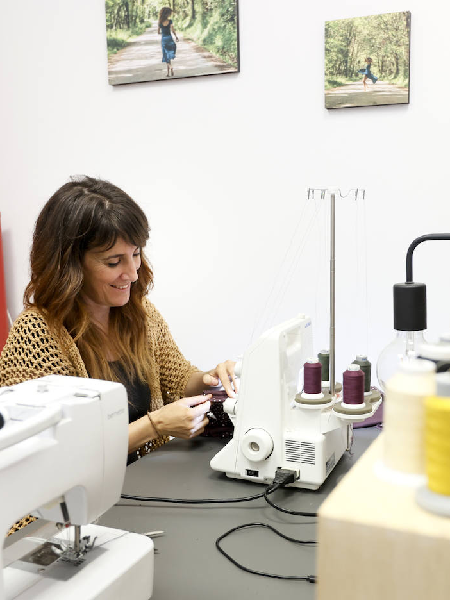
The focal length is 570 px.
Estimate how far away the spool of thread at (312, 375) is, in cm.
121.0
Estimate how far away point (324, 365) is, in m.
1.338
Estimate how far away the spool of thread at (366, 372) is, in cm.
128.5
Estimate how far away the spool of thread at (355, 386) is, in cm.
113.9
